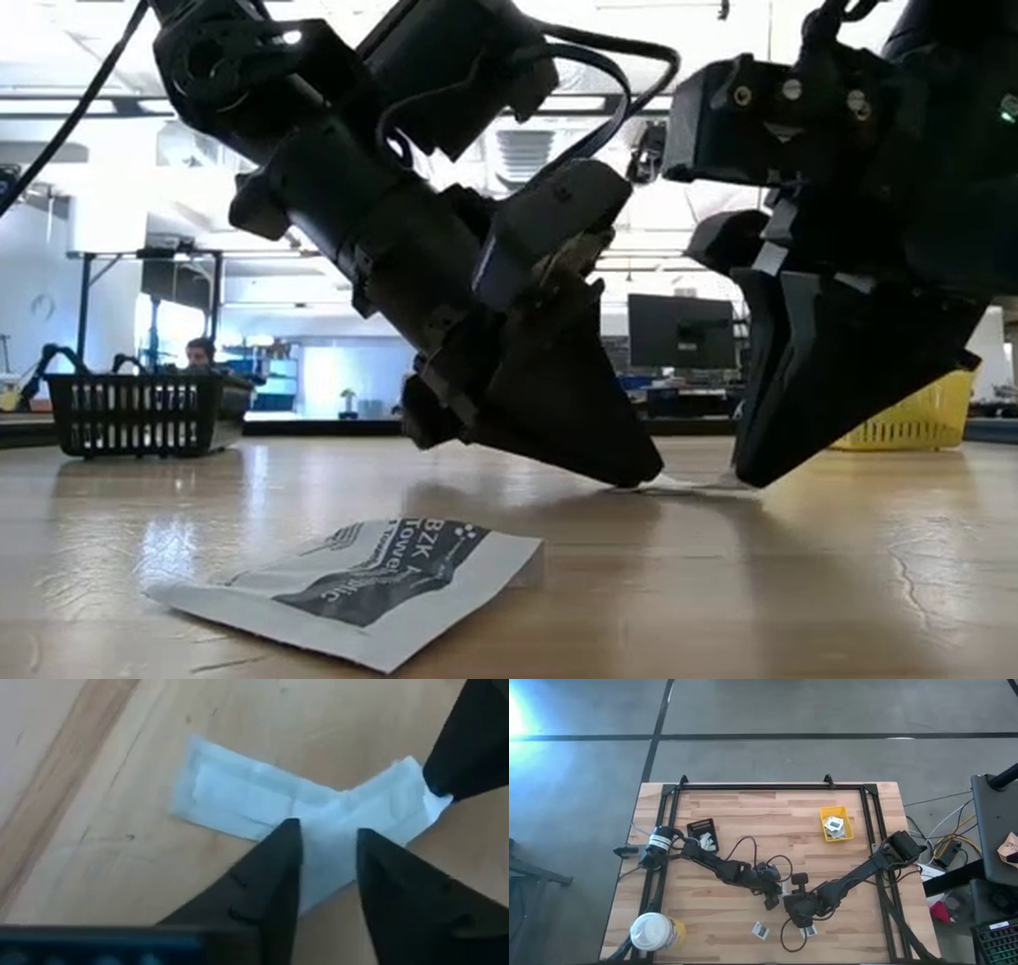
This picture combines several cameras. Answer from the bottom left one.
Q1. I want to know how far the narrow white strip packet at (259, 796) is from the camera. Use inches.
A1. 4.0

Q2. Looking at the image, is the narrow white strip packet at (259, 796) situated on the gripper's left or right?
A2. left

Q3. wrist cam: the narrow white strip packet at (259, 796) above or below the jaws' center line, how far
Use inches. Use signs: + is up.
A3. 0.6

